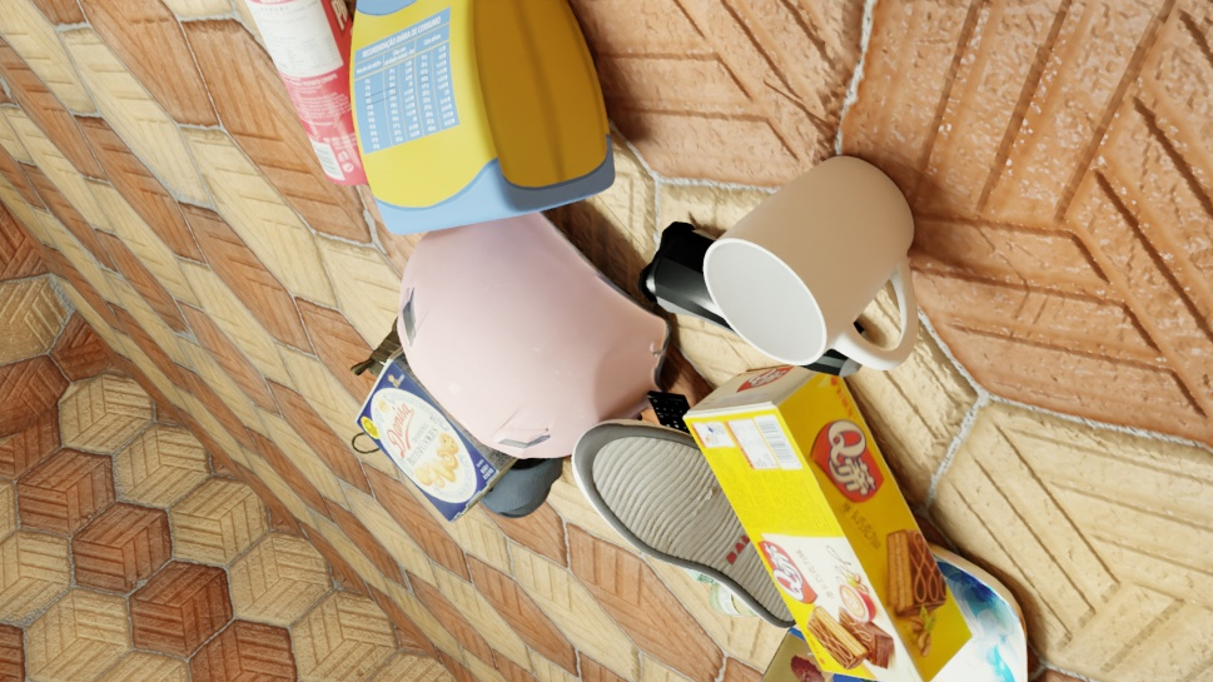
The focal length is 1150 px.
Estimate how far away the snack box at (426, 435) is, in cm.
109.2
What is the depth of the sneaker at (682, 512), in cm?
93.7
